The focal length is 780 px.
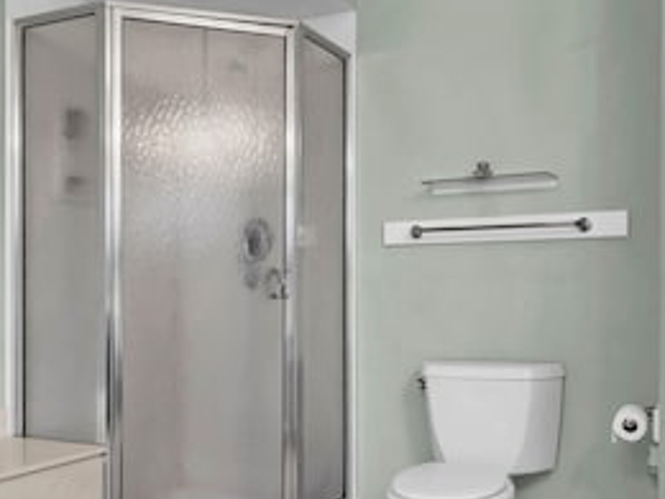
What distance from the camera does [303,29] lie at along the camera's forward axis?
2.84 meters

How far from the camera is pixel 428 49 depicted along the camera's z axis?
2.97 metres

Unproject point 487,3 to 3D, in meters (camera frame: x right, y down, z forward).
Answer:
(0.56, -0.89, 2.89)

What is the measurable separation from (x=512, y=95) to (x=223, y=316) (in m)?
1.29

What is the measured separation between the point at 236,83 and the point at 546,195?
3.79 ft

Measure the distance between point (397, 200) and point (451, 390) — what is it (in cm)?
79

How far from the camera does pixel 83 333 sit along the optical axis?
2590 mm

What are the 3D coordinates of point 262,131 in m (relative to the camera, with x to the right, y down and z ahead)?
(-0.25, -0.41, 2.78)

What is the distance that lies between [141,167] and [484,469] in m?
1.48

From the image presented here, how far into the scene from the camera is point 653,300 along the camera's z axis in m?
2.56

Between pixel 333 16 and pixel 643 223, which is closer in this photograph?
pixel 643 223

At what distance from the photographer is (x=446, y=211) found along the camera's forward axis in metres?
2.91

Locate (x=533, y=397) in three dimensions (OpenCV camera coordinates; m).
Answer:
(0.66, 0.49, 2.52)

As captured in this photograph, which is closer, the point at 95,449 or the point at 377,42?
the point at 95,449

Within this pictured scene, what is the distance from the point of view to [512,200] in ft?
9.20

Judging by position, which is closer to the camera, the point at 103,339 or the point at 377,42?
the point at 103,339

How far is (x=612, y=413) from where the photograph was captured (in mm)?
2596

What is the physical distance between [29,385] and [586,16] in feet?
7.54

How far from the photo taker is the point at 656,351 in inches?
99.5

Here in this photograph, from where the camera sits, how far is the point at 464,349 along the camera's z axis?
9.32 ft

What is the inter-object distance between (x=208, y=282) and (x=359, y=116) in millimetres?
913
